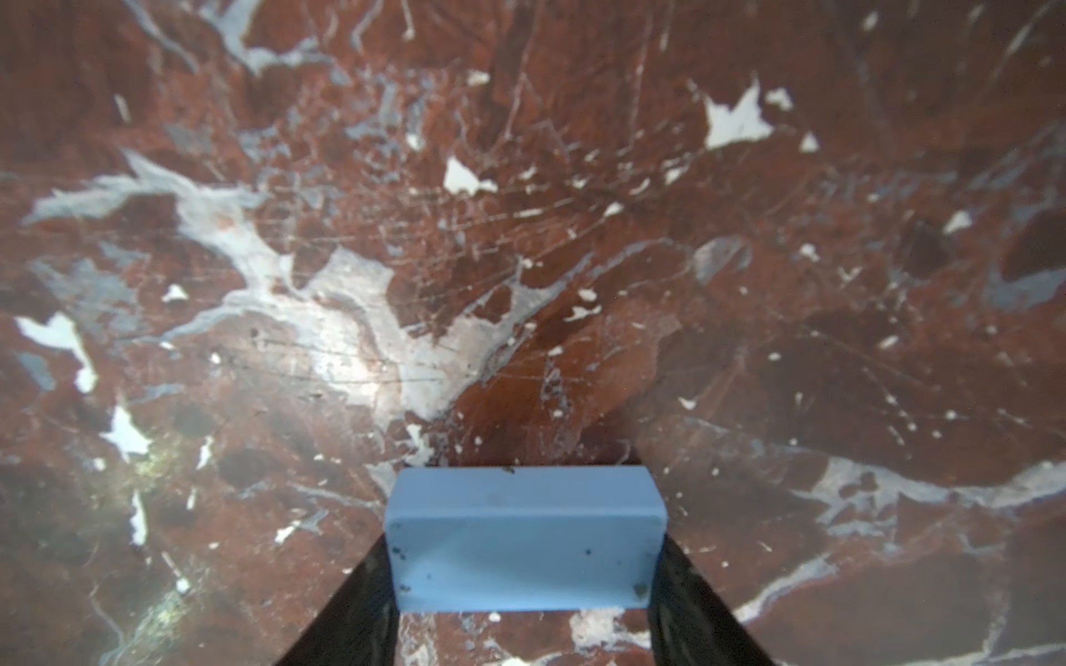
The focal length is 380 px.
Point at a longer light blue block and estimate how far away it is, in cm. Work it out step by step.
Position in the image: (523, 537)
Edges: (386, 540), (663, 538)
Apparent span = sqrt((663 - 386)**2 + (540 - 538)**2) = 277 px
Physical span ~ 6.1 cm
Distance = focal length * physical span / apparent span = 380 * 6.1 / 277 = 8.4 cm
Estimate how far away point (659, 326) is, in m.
0.081
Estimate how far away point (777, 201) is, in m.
0.072
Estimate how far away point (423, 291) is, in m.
0.076
